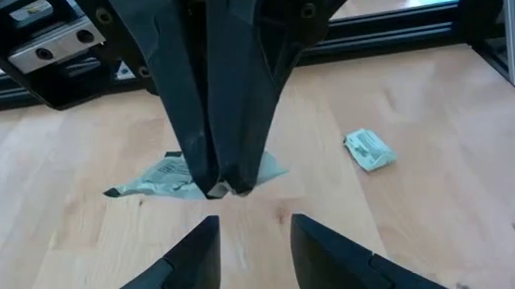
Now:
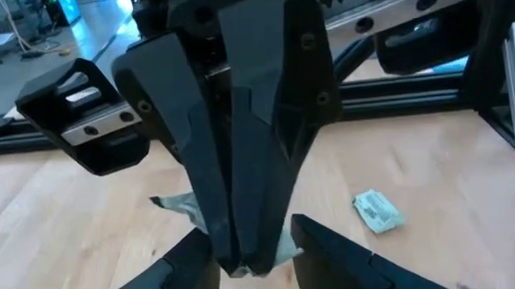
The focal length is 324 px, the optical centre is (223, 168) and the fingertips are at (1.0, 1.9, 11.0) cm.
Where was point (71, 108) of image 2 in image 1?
[18, 27]
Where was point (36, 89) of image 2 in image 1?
out of view
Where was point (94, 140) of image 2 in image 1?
[49, 66]
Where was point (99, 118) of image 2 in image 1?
[52, 37]
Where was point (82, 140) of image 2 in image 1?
[34, 65]
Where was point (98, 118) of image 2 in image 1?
[51, 37]
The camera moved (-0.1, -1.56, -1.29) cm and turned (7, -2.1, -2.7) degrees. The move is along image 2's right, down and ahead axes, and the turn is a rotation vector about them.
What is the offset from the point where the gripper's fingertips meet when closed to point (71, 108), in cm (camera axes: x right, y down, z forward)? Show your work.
In image 1: (18, 27)
Lens distortion: small
Without the rotation = (18, 27) rotated by (-7, 2.1, 2.7) degrees = (48, 66)
Disparity in y = 66 - 108 = -42 px
Pixels from centre = 66 - 168 = -102 px
Depth = (focal length · move down - pixels from centre · move ahead) / disparity = (324 · (-1.56) - (-102) · (-1.29)) / (-42) = (-505.44 - 131.58) / (-42) = -637.02 / (-42) = 15.2 cm
Right of the camera = (x - centre x) · depth / focal length = (71 - 223) · 15.2 / 324 = -7.1 cm
Down from the camera = (y - centre y) · depth / focal length = (108 - 168) · 15.2 / 324 = -2.8 cm
Offset = (right, down, depth) - fingertips = (-7.1, -2.8, 15.2) - (1.0, 1.9, 11.0) = (-8.1, -4.7, 4.2) cm
If I closed now, would that point be between the fingertips? no
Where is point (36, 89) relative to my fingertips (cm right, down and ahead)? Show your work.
In image 1: out of view, so can't triangulate
Depth ≈ 13.1 cm
Right of the camera = (x - centre x) · depth / focal length = (36 - 223) · 13.1 / 324 = -7.6 cm
Down from the camera = (y - centre y) · depth / focal length = (89 - 168) · 13.1 / 324 = -3.2 cm
Offset = (right, down, depth) - fingertips = (-7.6, -3.2, 13.1) - (1.0, 1.9, 11.0) = (-8.6, -5.1, 2.1) cm
If I closed now, would that point be between the fingertips? no
